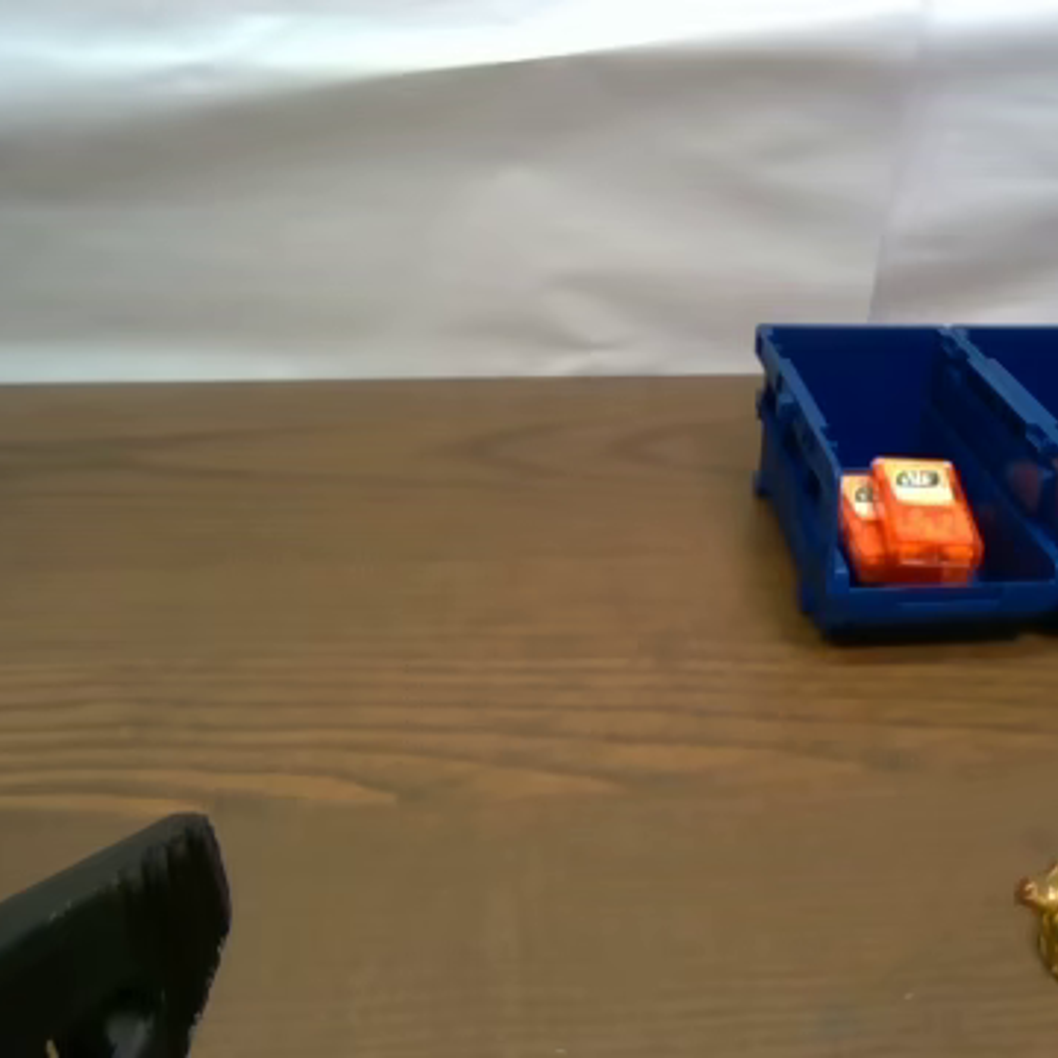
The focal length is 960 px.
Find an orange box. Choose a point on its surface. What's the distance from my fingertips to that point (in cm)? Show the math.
Where the fingertips would meet: pixel (666, 884), depth ≈ 9.6 cm
Orange box: pixel (930, 530), depth ≈ 38.5 cm
Forward = object depth - fingertip depth = 38.5 - 9.6 = 28.9 cm
Right of the fingertips ≈ 10.7 cm
Down from the fingertips ≈ -3.6 cm
Distance = sqrt(forward^2 + right^2 + down^2) = sqrt(28.9^2 + 10.7^2 + (-3.6)^2) = 31.0 cm
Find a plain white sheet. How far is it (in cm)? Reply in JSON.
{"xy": [86, 189], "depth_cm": 52.7}
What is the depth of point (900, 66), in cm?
51.9
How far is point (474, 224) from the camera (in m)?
0.55
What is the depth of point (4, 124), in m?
0.51
